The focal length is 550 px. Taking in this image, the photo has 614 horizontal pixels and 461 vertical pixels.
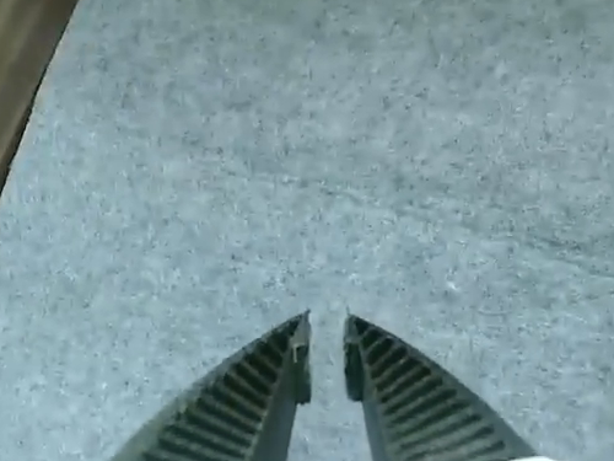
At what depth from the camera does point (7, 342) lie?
35.1 centimetres

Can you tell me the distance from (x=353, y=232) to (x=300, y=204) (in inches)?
1.34

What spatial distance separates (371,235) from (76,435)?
0.662 ft

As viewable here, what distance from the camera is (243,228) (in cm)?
30.5

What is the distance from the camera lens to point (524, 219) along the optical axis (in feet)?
0.817

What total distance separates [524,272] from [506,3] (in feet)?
0.441

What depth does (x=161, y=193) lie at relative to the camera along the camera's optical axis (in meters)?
0.331

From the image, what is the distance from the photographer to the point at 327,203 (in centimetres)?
28.9

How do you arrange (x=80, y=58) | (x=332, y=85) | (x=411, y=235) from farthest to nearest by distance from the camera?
(x=80, y=58), (x=332, y=85), (x=411, y=235)

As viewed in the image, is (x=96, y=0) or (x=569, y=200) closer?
(x=569, y=200)

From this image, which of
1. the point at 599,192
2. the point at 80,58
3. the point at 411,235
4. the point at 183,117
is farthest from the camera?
the point at 80,58

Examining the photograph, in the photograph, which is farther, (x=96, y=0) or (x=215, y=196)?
(x=96, y=0)

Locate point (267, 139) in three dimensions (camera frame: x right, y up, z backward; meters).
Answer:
(-0.022, 0.050, -0.310)

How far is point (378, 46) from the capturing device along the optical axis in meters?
0.295

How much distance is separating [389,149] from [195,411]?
8.17 inches

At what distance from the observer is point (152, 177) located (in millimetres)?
336

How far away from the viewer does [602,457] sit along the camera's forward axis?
0.719ft

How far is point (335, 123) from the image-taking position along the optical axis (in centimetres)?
29.6

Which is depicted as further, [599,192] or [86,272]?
[86,272]

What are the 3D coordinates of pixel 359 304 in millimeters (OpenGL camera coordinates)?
(26, -36, -271)

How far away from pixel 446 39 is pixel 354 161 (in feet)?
0.253

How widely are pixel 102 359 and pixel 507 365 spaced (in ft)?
0.727

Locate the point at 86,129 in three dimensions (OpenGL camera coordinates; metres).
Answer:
(-0.139, 0.064, -0.362)
